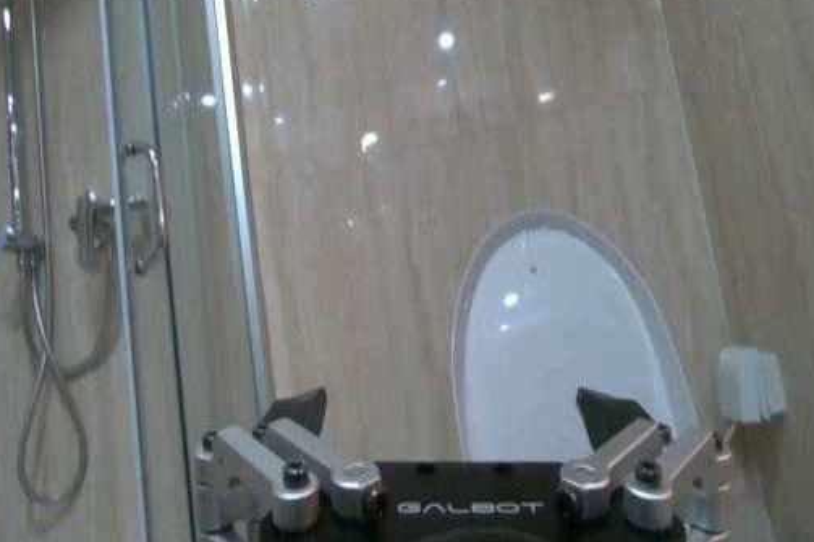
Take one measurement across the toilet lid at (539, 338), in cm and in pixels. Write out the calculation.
True span ≈ 37.0 cm
Endpoints: (453, 360), (657, 309)
Span in pixels = sqrt((657 - 453)^2 + (360 - 309)^2) = 210 px
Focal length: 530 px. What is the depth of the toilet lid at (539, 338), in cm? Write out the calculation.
Depth = focal length * true span / span in pixels = 530 * 37.0 / 210 = 93.4 cm
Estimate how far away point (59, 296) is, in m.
1.205
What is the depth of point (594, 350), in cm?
94.7
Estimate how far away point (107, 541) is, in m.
1.127
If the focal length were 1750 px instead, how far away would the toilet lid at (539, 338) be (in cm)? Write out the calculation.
Depth = focal length * true span / span in pixels = 1750 * 37.0 / 210 = 308.3 cm
